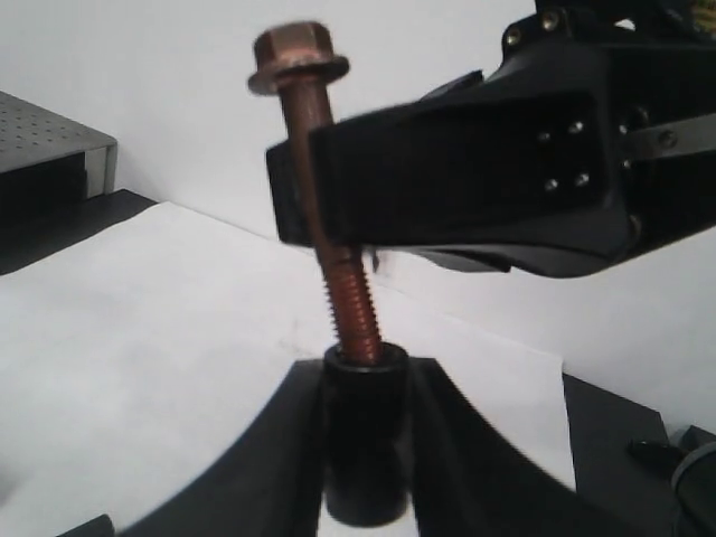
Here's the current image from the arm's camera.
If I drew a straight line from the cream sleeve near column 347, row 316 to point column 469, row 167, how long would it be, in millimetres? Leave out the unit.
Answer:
Not in the image.
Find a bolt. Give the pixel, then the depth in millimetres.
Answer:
column 349, row 302, 109 millimeters
